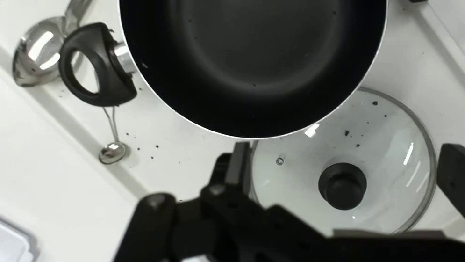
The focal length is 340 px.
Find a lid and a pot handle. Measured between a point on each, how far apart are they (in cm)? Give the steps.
Lid: at (346, 171), depth ~ 45.5 cm
Pot handle: at (91, 41), depth ~ 32.3 cm
Difference across the image ~ 30.2 cm
Depth difference = 45.5 - 32.3 = 13.2 cm
Total distance = sqrt(difference across the image**2 + depth difference**2) = sqrt(30.2**2 + 13.2**2) = 33.0 cm
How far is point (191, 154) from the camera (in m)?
0.482
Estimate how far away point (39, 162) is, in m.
0.494
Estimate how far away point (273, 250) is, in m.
0.086
